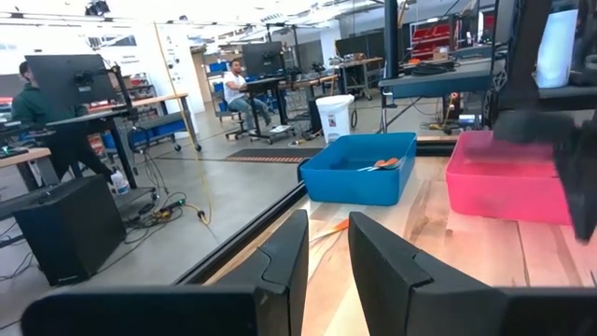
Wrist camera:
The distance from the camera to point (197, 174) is 395.6 centimetres.
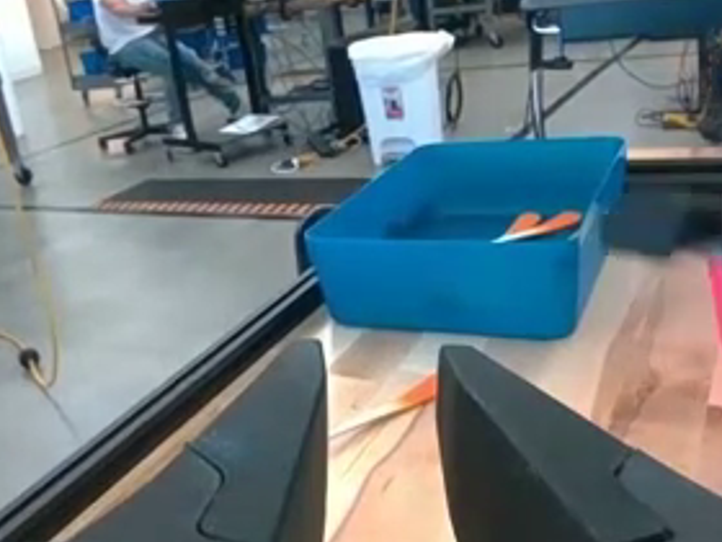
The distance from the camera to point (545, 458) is 7.5 centimetres.
